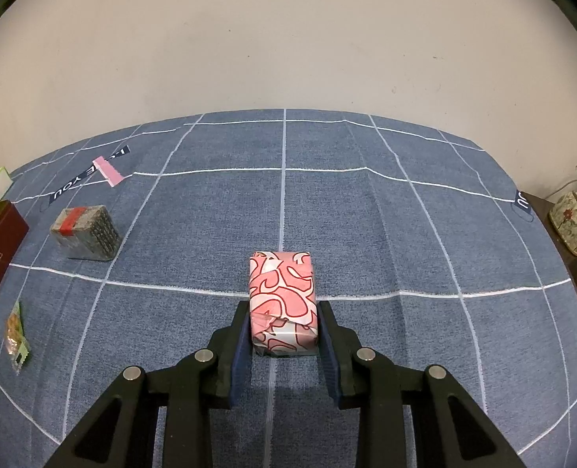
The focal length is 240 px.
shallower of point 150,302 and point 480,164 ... Point 150,302.
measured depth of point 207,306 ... 12.8 cm.
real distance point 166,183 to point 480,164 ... 40.4 cm.
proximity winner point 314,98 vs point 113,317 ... Point 113,317.
